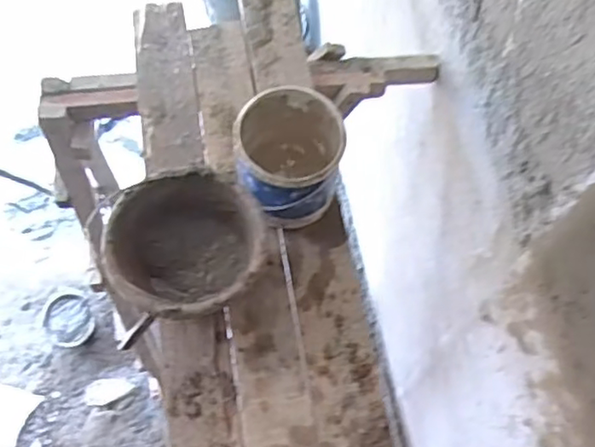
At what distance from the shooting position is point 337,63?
1.39 meters

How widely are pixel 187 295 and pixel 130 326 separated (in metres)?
1.23

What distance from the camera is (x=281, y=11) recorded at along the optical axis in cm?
135.4

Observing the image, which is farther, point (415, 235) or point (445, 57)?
point (415, 235)

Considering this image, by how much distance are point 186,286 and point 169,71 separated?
0.47 m

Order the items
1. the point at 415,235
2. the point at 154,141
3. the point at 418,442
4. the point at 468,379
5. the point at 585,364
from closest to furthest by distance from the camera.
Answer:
the point at 585,364 < the point at 154,141 < the point at 468,379 < the point at 415,235 < the point at 418,442

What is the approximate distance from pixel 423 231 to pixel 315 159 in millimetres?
781

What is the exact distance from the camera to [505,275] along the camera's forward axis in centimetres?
122.2

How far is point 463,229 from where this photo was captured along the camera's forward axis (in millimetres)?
1417

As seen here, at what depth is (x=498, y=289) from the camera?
127.8 centimetres

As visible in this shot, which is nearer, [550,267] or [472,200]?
[550,267]

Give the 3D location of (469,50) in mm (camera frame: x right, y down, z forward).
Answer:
(330, -331, 1225)

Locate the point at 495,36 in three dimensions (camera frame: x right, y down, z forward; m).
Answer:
(0.352, -0.332, 1.132)

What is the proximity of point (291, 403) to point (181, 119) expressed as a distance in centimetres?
58.2

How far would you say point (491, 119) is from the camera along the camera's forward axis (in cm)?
117.7

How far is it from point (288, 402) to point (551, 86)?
0.64 meters

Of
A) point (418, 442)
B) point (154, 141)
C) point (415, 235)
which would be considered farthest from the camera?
point (418, 442)

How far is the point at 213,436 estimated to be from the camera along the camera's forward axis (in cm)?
103.6

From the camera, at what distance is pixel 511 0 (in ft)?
3.44

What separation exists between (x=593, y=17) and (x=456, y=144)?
58.5 centimetres

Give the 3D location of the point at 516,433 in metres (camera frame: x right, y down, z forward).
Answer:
(0.452, 0.435, 1.320)

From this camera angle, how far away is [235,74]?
4.267ft
